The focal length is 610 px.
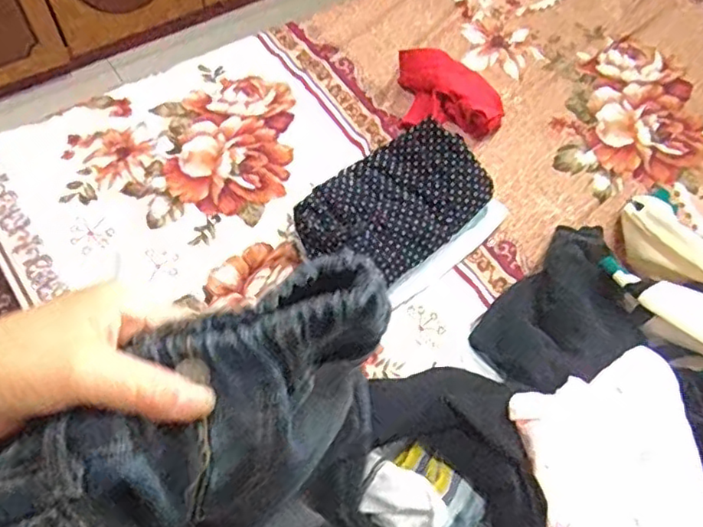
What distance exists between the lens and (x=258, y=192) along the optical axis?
834mm

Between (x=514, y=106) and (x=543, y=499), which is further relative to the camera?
(x=514, y=106)

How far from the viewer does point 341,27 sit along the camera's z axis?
3.288ft

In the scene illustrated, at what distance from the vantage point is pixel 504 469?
0.597 meters

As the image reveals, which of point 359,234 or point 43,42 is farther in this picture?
point 43,42

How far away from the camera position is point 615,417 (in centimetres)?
62.4

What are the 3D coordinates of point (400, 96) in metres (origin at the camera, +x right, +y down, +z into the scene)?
(0.073, -0.249, 0.919)

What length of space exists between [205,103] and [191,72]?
7.2 centimetres

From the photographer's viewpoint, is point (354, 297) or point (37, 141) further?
point (37, 141)

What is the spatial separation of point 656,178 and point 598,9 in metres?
0.338

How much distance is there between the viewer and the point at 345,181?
0.762 metres

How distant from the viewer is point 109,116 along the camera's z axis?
2.894 ft

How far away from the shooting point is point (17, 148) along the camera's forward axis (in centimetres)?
84.6

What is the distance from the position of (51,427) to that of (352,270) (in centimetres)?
15.6

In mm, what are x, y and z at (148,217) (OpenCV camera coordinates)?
(-261, -59, 790)

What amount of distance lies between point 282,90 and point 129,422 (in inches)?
28.41

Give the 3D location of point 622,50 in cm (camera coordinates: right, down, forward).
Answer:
(44.9, -35.2, 101.8)

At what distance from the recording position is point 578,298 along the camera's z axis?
0.749 metres

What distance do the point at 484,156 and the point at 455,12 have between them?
0.290 meters

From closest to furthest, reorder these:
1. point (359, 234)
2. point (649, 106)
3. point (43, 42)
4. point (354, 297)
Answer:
point (354, 297), point (359, 234), point (649, 106), point (43, 42)

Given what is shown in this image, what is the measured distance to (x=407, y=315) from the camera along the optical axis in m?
0.786

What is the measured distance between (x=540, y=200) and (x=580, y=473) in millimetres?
421

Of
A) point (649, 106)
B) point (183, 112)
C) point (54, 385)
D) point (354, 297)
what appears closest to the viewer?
point (54, 385)
